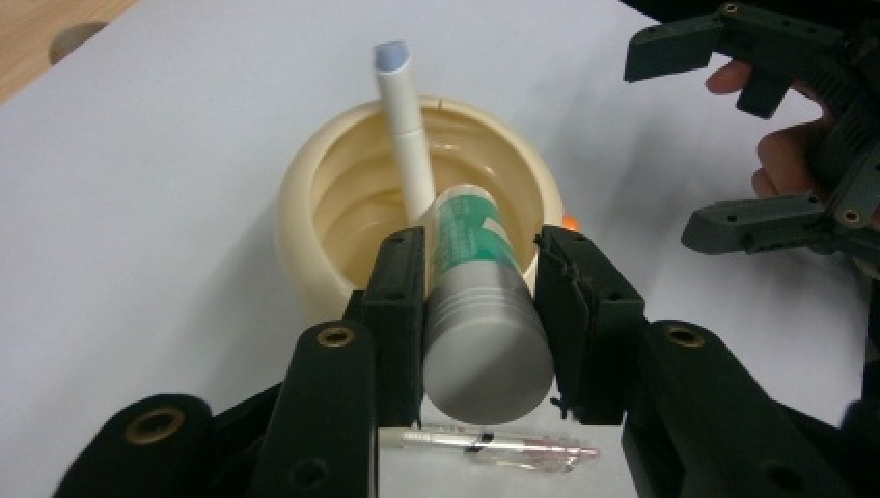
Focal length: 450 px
Would the white pen located at (399, 94) go between two walls 2.8 centimetres apart?
Yes

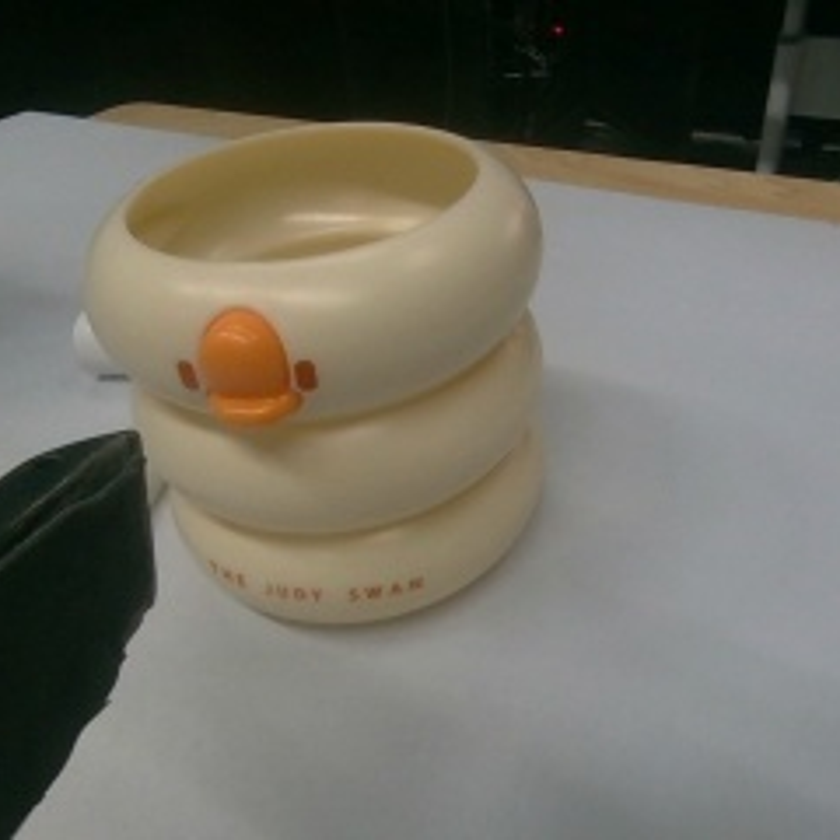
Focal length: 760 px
Would the cream ringed pen holder go between two walls 6 centimetres apart?
No

